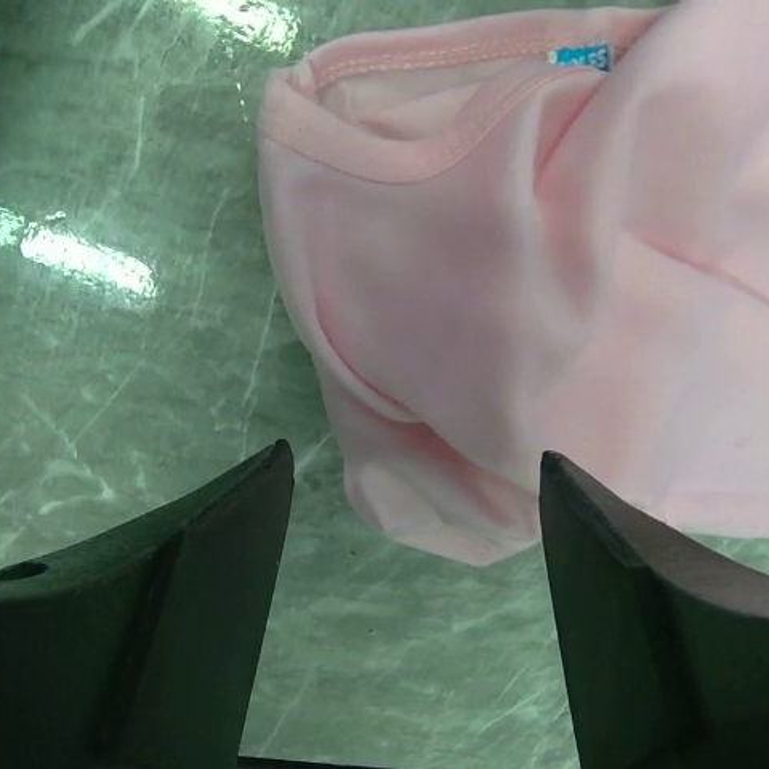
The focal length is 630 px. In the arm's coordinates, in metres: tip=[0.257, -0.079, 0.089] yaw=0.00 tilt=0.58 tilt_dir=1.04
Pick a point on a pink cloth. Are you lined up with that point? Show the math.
Pink cloth: at (668, 268)
Spot straight below the gripper: (363, 373)
Offset right in the picture: about 0.115 m
Offset up in the picture: about 0.028 m
Picture right, in the arm's axes = (cos(yaw), sin(yaw)) = (cos(0.00), sin(0.00)) = (1.000, 0.000)
Picture up, in the arm's axes = (-sin(yaw), cos(yaw)) = (0.000, 1.000)
Move = offset right * picture right + offset up * picture up = 0.115 * (1.000, 0.000) + 0.028 * (0.000, 1.000) = (0.115, 0.028) m
Target = tip + move = (0.257, -0.079) + (0.115, 0.028) = (0.372, -0.051) m
Length of the move = sqrt(0.115^2 + 0.028^2) = 0.118 m
Lined up (within 0.02 m)? 0.118 >= 0.02, so no
